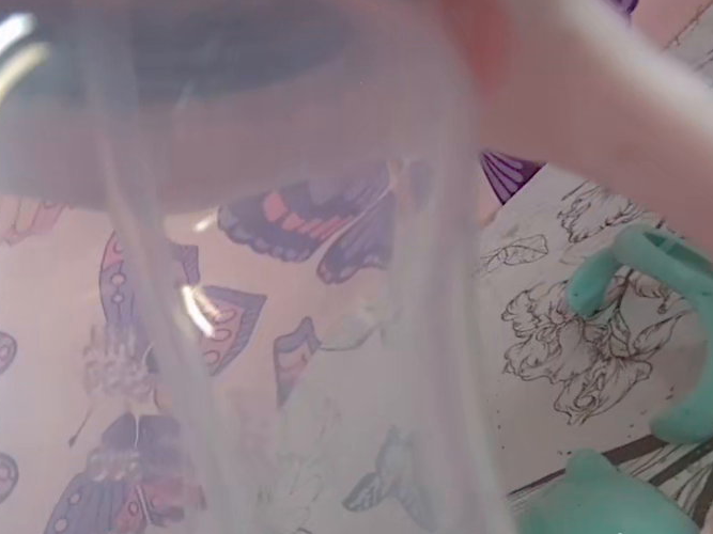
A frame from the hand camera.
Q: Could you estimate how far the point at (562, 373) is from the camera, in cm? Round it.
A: It's roughly 47 cm from the lens.
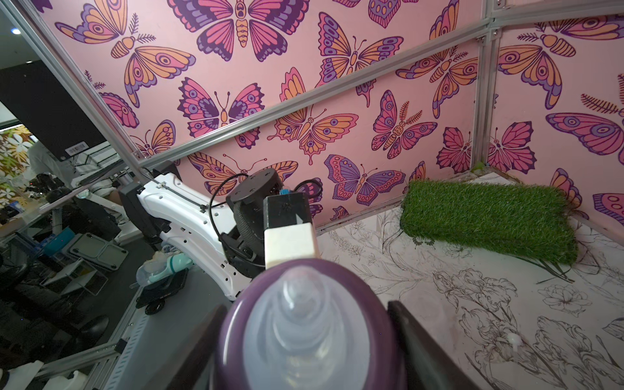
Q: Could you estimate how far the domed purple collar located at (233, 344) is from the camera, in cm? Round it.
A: It's roughly 7 cm from the lens.
